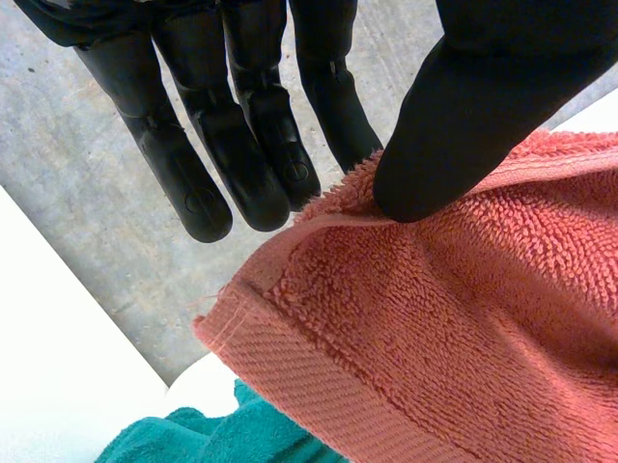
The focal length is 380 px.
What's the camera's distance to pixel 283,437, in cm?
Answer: It's about 26.0cm away.
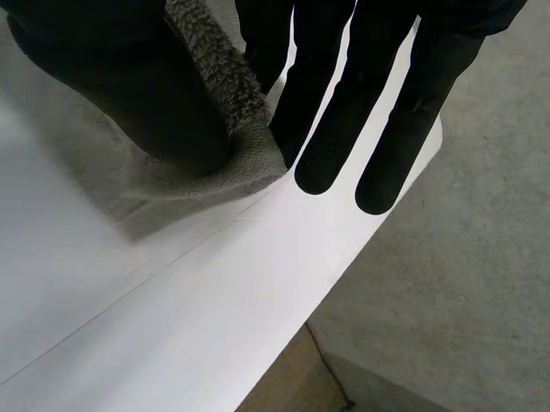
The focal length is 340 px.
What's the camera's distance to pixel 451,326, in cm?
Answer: It's about 89.0cm away.
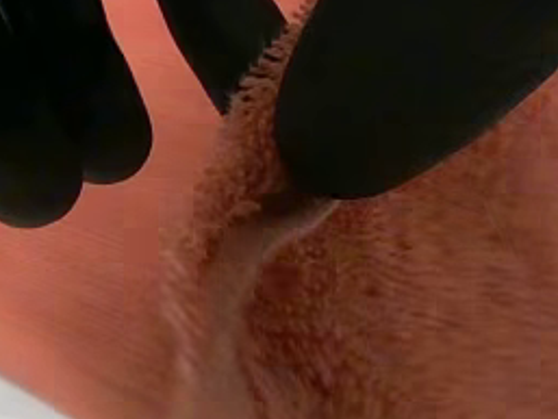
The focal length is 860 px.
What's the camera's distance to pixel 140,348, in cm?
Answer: It's about 22.9cm away.
